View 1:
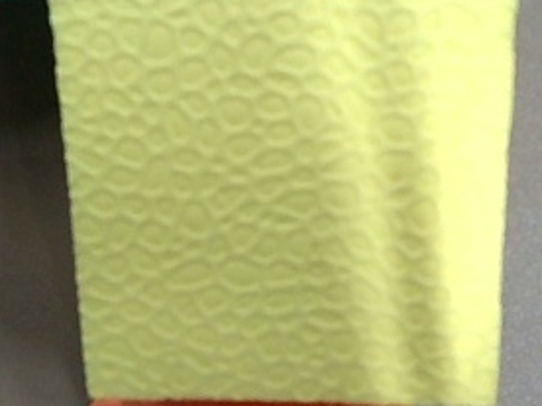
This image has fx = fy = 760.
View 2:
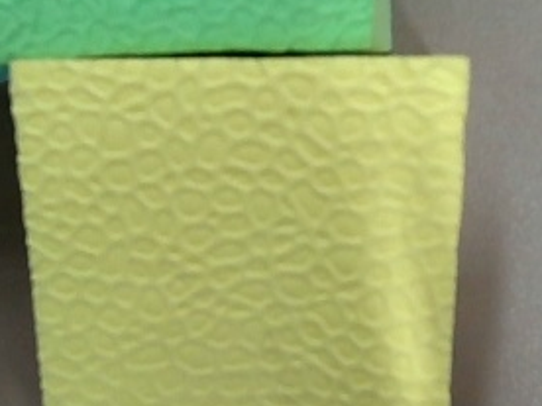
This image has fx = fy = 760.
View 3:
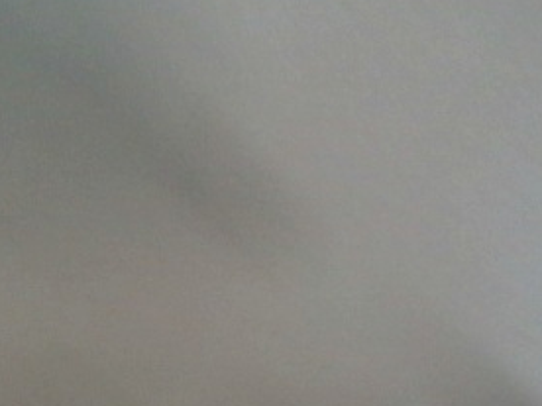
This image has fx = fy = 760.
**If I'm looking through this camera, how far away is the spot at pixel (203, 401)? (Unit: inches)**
About 13.8 inches.

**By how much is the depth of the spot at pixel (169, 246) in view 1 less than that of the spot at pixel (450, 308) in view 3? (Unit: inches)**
8.8 inches.

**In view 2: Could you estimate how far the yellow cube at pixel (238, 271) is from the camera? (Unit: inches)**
About 4.0 inches.

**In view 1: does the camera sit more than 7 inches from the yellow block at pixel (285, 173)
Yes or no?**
No.

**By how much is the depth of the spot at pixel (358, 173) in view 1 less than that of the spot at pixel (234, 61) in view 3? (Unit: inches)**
9.2 inches.

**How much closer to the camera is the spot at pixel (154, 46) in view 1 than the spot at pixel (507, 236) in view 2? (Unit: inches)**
2.2 inches.

